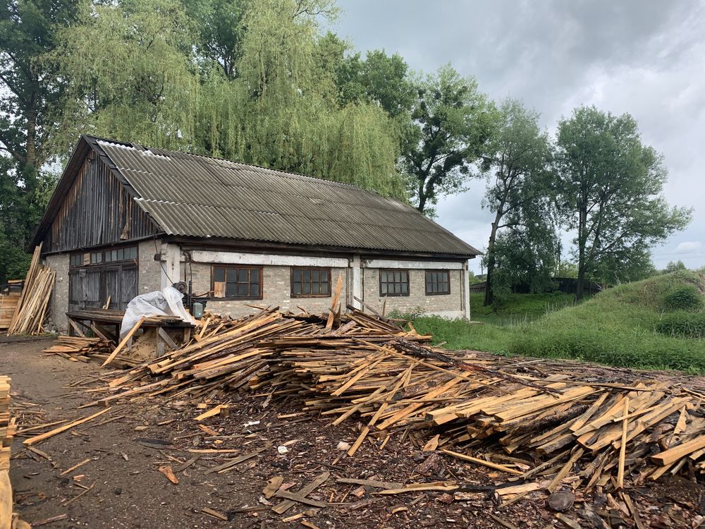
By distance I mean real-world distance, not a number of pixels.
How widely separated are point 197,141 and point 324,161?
601 cm

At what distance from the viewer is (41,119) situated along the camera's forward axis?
2975 centimetres

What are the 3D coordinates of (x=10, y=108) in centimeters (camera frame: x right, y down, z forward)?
(-2055, -940, 2917)

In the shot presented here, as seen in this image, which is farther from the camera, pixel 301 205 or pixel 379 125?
pixel 379 125

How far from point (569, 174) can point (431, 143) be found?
9.79 meters

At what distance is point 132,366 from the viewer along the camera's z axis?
953 cm

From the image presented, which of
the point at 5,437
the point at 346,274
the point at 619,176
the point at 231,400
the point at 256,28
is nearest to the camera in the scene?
the point at 5,437

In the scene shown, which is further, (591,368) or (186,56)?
(186,56)

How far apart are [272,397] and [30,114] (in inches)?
1194

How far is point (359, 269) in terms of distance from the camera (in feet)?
55.6

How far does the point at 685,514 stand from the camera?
4.06 metres

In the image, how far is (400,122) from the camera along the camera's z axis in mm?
33062

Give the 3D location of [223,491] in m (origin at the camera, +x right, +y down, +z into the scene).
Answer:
(-1.21, 2.13, 4.55)

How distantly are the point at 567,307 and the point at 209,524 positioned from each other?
63.7 ft

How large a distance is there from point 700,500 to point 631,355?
7618mm

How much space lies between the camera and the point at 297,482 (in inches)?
185

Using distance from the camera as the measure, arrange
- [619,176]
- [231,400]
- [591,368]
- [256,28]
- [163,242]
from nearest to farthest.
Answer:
[231,400] < [591,368] < [163,242] < [256,28] < [619,176]

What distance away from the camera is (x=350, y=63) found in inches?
1371

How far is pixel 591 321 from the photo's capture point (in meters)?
17.3

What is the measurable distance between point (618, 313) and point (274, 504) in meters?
17.3

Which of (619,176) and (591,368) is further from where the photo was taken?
(619,176)

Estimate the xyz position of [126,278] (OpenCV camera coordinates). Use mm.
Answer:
(-6546, 419, 14047)

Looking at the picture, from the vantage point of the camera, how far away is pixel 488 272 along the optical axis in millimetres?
33250
